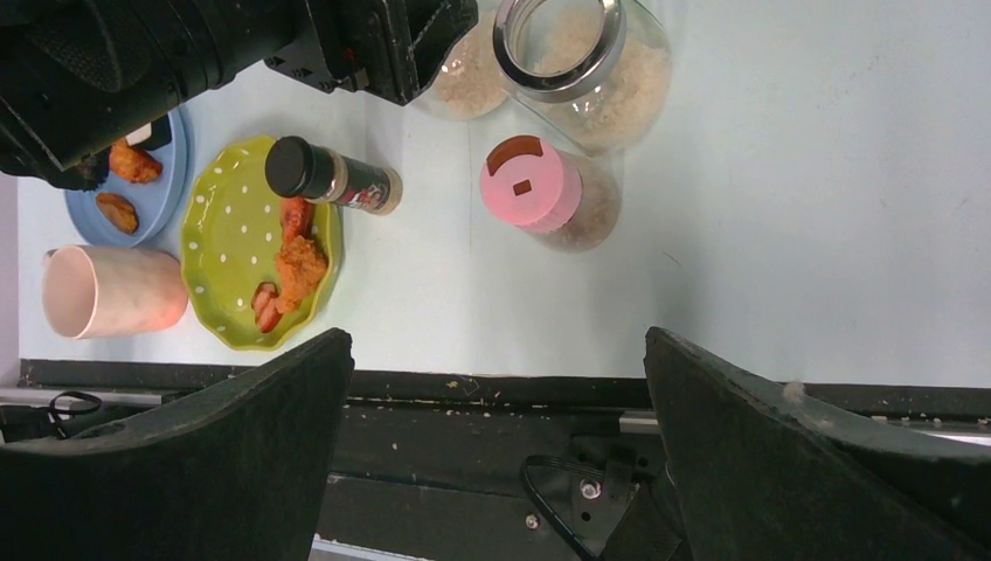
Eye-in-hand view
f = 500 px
Q: Which half of the picture (right or left) would you mask so that the part of the green plate near (231,233) disappears?
A: left
Q: With the gripper at the image centre, which of its sides is more likely to bump the green plate near (231,233), right or left?
A: left
